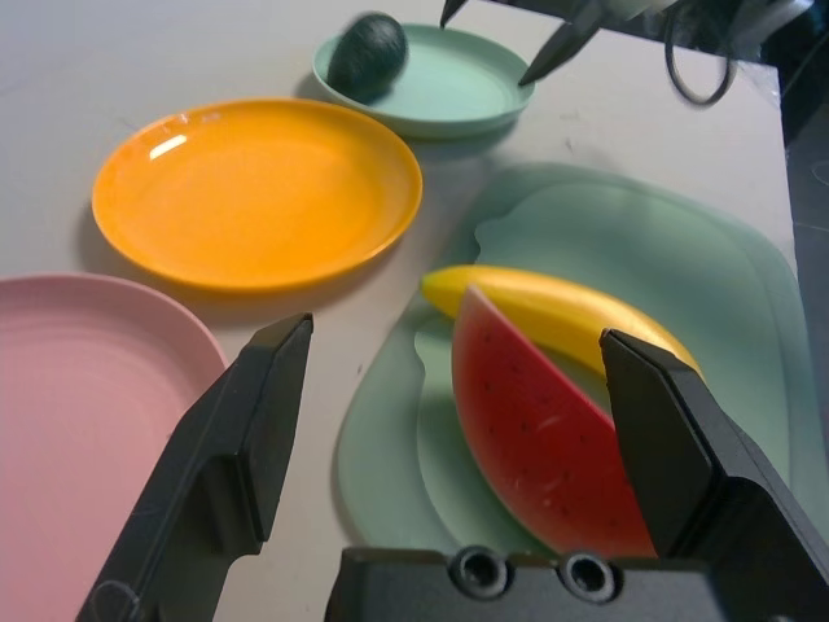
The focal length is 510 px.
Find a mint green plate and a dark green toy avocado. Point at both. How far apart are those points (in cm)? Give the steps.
Mint green plate: at (452, 82), depth ≈ 45.9 cm
Dark green toy avocado: at (367, 56), depth ≈ 40.7 cm
Offset in the image plane ≈ 7.2 cm
Depth offset = 45.9 - 40.7 = 5.2 cm
Straight-line distance = √(offset in the image plane² + depth offset²) = √(7.2² + 5.2²) = 8.9 cm
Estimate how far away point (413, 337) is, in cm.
25.4
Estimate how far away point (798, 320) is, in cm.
28.7
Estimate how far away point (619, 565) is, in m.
0.061
